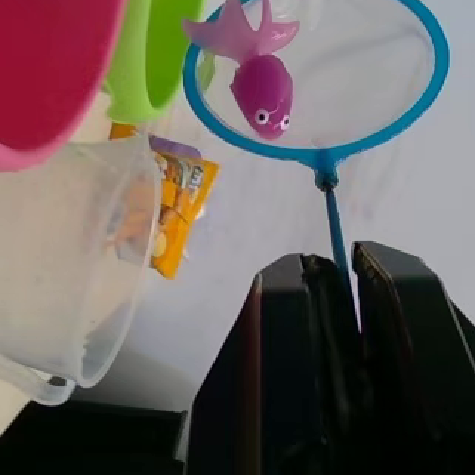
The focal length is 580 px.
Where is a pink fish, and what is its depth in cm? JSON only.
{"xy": [259, 73], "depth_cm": 15.2}
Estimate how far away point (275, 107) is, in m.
0.156
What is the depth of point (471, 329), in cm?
6.9
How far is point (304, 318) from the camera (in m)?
0.070
